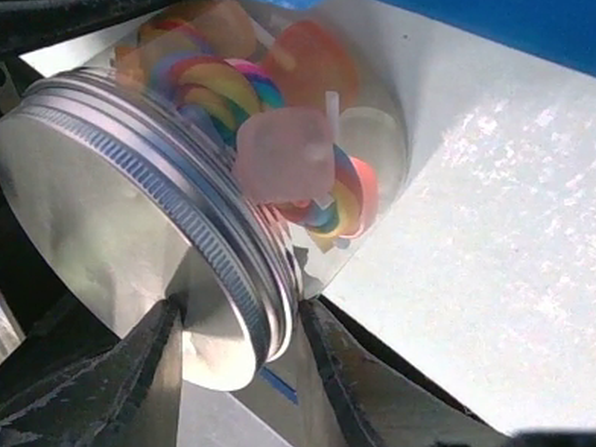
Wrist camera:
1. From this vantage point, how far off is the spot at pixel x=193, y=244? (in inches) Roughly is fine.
Somewhere near 5 in.
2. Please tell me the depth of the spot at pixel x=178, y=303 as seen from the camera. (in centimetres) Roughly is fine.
13 cm, roughly.
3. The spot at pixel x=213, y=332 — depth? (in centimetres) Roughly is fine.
The depth is 13 cm.
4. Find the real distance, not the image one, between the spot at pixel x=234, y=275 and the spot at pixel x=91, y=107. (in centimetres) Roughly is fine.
The distance is about 4 cm.
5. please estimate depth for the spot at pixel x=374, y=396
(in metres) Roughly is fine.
Depth: 0.09 m.
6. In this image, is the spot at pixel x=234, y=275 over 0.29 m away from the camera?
no
